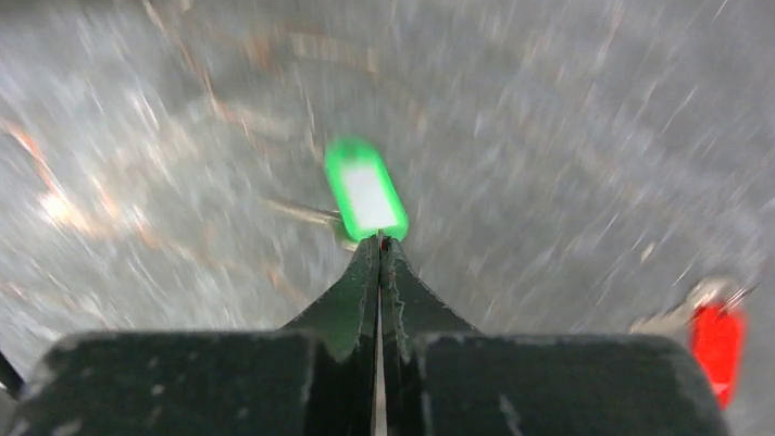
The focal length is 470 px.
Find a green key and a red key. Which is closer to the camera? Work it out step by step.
Green key: at (370, 207), depth ≈ 16.7 cm
Red key: at (719, 321), depth ≈ 20.1 cm
Comparison: 16.7 < 20.1
Closer: green key
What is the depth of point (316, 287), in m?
0.180
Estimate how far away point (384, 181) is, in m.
0.177
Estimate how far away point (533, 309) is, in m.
0.193
